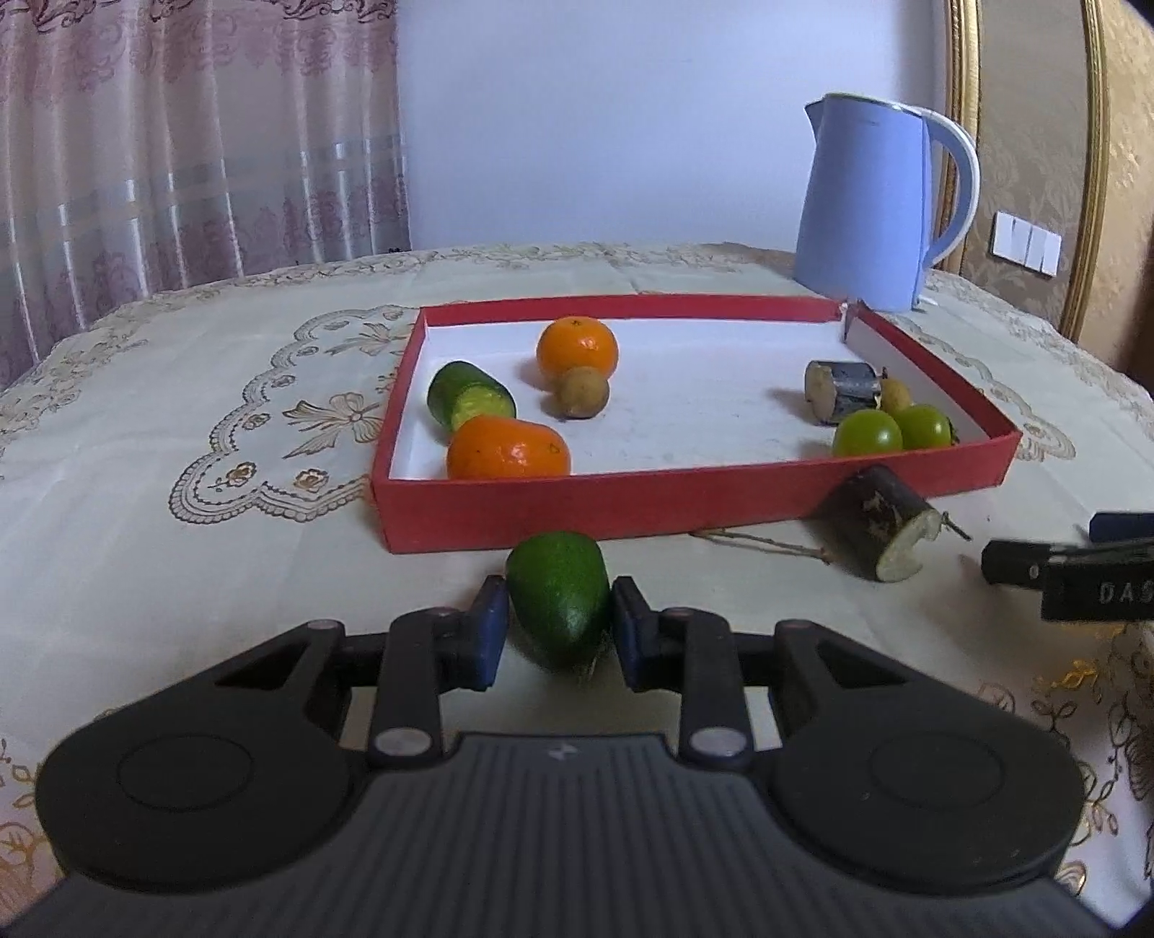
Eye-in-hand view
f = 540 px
Operator: Robot gripper fingers open to 40 millimeters: is the small brown fruit seen at 581,390 narrow enough to fit between them?
Robot: Yes
Operator: If the small brown fruit seen at 581,390 had to go to where the red tray seen at 650,498 is, what would the move be in the camera's left/right, up/down and forward/back directions? Give it in millimetres. Positive means right and up and forward.
Robot: +22, -47, -69
